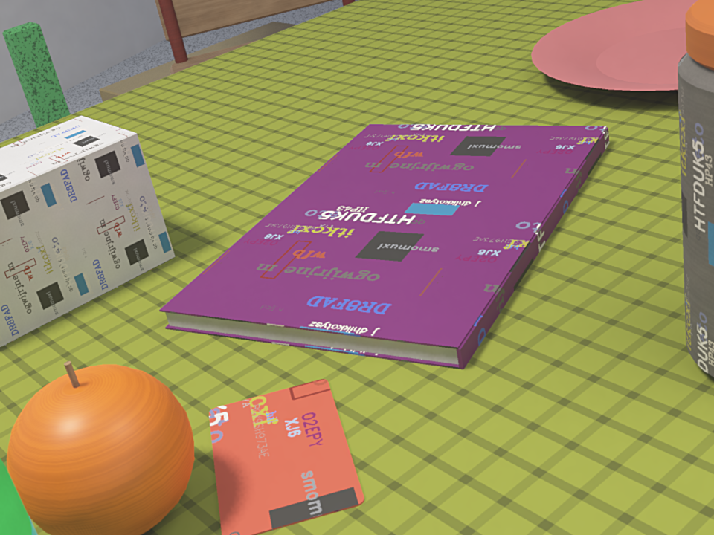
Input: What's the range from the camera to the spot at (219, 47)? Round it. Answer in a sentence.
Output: Its depth is about 308 cm.
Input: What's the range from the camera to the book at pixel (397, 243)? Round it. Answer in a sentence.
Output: Its depth is about 51 cm.
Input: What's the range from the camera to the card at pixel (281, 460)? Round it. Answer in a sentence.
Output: Its depth is about 39 cm.
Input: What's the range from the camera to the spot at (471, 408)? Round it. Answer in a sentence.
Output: Its depth is about 40 cm.
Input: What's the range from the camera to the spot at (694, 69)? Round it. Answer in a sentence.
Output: Its depth is about 34 cm.
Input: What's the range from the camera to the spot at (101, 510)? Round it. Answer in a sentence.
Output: Its depth is about 34 cm.
